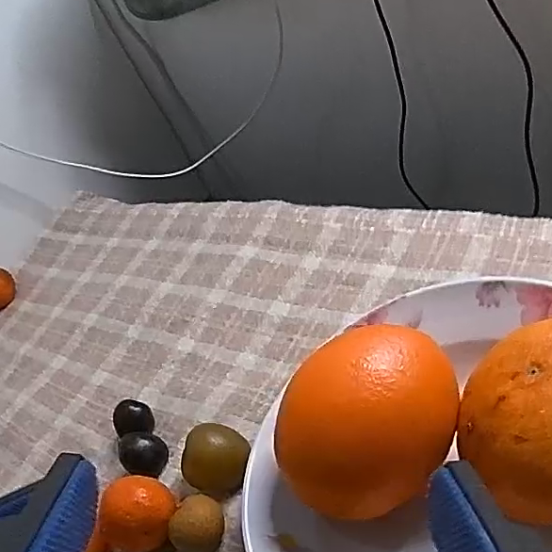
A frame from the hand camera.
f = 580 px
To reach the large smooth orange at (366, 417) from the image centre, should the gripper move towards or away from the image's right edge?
towards
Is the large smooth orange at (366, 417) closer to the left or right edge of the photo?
right
